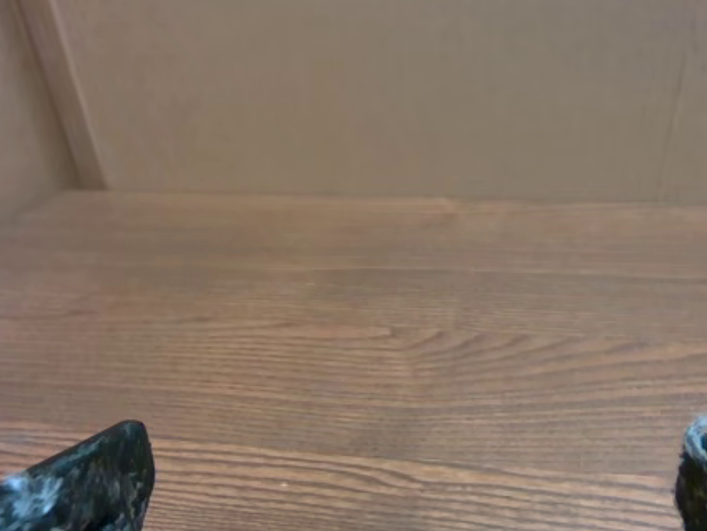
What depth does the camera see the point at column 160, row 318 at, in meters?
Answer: 0.458m, roughly.
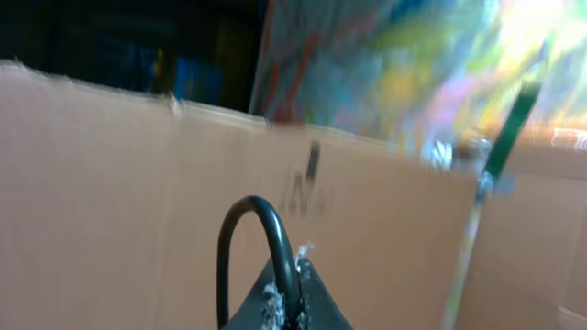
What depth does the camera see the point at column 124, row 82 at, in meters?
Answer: 1.927m, roughly.
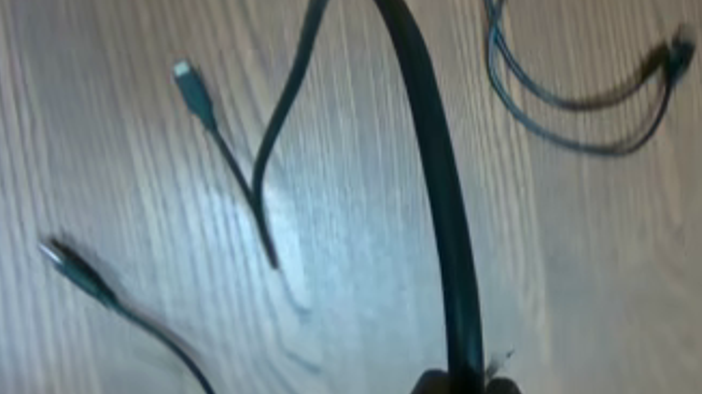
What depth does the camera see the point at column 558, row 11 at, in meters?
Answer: 0.460m, roughly.
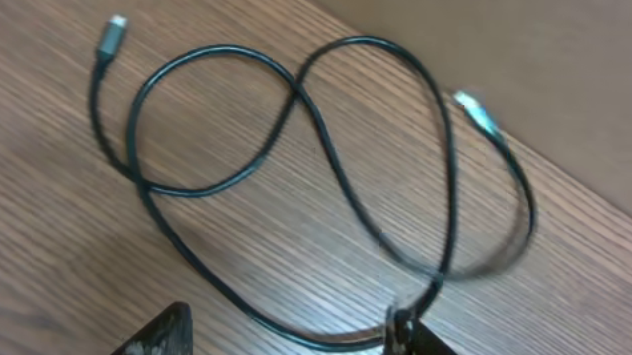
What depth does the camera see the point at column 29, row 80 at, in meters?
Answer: 0.249m, roughly.
